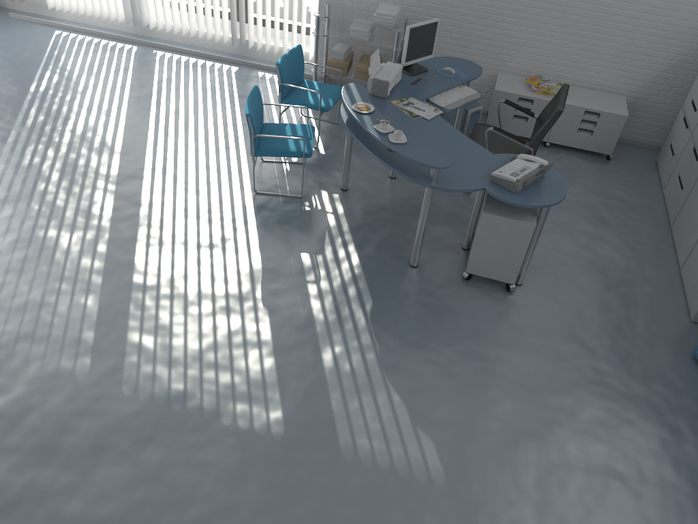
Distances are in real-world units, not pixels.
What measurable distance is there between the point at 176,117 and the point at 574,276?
12.7 feet

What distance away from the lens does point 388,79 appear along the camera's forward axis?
4677mm

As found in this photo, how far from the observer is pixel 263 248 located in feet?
14.6

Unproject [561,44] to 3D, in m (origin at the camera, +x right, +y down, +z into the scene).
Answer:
(2.02, -2.07, 5.75)

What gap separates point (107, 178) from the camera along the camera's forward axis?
16.2 feet

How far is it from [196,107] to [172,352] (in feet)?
10.2

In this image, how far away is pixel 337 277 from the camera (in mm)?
4275

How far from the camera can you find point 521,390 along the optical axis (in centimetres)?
366

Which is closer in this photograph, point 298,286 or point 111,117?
point 298,286

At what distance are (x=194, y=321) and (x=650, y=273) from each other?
338cm

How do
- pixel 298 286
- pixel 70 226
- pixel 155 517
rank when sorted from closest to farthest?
pixel 155 517
pixel 298 286
pixel 70 226

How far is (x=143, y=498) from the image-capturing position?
2.96 metres

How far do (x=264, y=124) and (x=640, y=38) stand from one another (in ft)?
11.6

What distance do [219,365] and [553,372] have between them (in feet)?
6.77

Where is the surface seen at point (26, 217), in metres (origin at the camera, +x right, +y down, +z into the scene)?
(-2.39, -0.33, 4.48)

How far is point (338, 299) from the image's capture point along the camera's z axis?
411 cm

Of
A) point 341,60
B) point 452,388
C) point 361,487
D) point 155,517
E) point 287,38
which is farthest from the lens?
point 287,38

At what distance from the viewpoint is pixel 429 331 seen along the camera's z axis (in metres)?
3.96

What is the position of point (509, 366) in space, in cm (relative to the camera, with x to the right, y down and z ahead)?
(101, 65, 379)

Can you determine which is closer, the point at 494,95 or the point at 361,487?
the point at 361,487

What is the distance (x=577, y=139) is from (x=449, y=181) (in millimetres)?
2513

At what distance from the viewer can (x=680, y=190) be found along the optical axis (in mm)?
5072

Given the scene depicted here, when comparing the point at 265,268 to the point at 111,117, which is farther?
the point at 111,117
